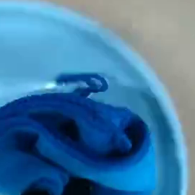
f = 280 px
extra depth of pixel 154,17 over pixel 107,139 (centimetres) ... 2.6
the cloth seen at 66,141 camera distance (centimetres) ... 14.0
nearer of pixel 60,126 and pixel 178,56 ... pixel 60,126
Distance (pixel 107,139, the cloth seen at 66,141) (centimetres) ... 2.1
